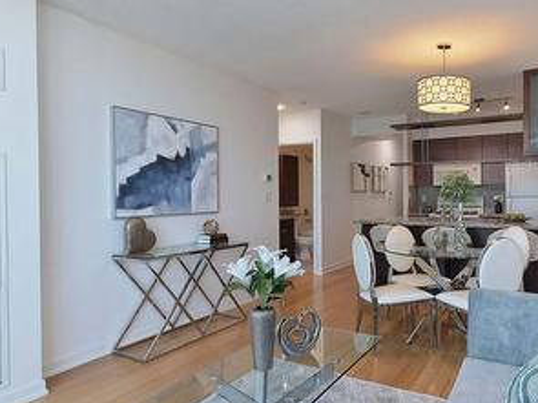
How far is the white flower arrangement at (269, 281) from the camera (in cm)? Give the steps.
Opposite edges: (300, 261), (256, 306)
Actual span: about 27.8 cm
Apparent span = sqrt((300 - 256)^2 + (306 - 261)^2) = 63 px
Focal length: about 450 px
Distance from the camera = focal length * actual span / apparent span = 450 * 27.8 / 63 = 198.6 cm
